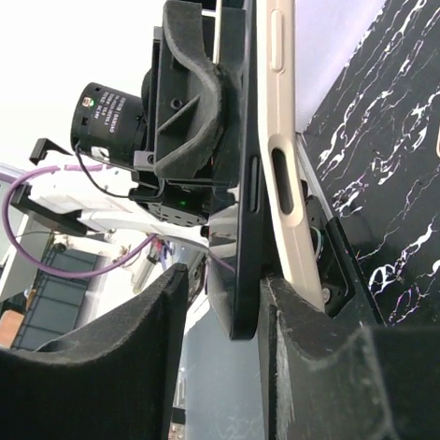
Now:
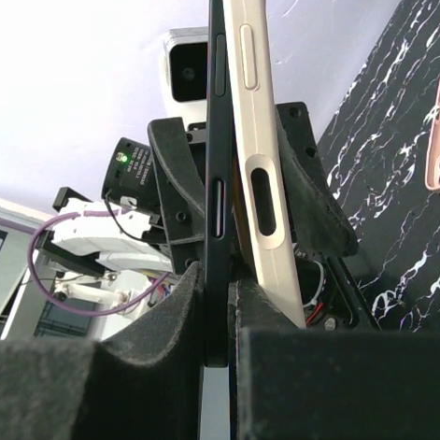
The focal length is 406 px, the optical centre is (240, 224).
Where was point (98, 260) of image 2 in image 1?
[80, 219]
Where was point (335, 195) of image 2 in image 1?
[339, 157]
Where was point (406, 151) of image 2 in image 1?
[419, 113]
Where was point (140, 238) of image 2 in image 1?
[127, 196]
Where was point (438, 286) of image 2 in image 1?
out of view
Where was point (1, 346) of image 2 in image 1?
on the gripper
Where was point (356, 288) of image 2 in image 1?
[354, 258]
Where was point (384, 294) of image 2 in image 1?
[383, 268]
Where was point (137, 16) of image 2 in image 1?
out of view
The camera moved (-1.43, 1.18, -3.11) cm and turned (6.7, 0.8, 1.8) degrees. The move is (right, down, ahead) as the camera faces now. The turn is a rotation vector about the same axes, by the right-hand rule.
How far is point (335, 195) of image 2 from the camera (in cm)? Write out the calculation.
In image 1: (339, 157)
Lens distortion: small
With the camera's turn undone = (339, 157) rotated by (-6.7, -0.8, -1.8) degrees = (330, 202)
Shift in y = 202 - 195 = 7 px, too small to triangulate
Depth by eye ~ 60.1 cm
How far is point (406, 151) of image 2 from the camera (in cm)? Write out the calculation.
In image 1: (419, 113)
Lens distortion: small
With the camera's turn undone = (419, 113) rotated by (-6.7, -0.8, -1.8) degrees = (405, 158)
Shift in y = 158 - 151 = 7 px, too small to triangulate
Depth by eye ~ 47.9 cm
